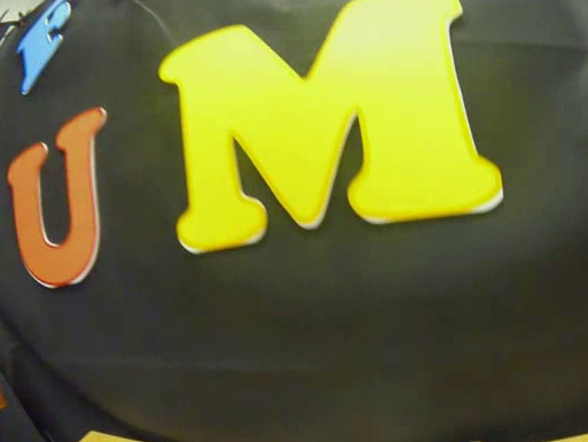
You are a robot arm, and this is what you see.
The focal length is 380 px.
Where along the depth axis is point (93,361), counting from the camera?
Approximately 52.6 cm.

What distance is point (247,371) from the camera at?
Roughly 44.0 cm.

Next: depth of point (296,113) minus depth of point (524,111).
That's about 8.5 cm.

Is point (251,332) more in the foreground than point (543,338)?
No.

